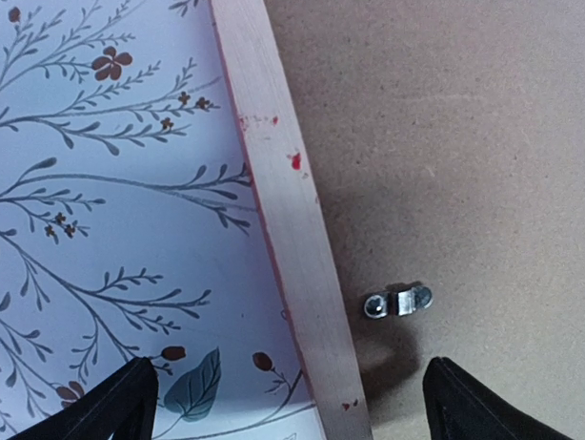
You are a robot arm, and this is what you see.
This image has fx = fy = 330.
Input: distance camera pixel (x=180, y=89)
(in mm) Number only.
Output: 97
Input: Report the depth value at pixel (x=229, y=267). (in mm) Number only.
Output: 102
Input: depth from camera for pixel (x=533, y=235)
(in mm) Number only.
Output: 113
Input: Tell me the distance between the camera and pixel (x=104, y=282). (in mm) Number only.
Output: 95
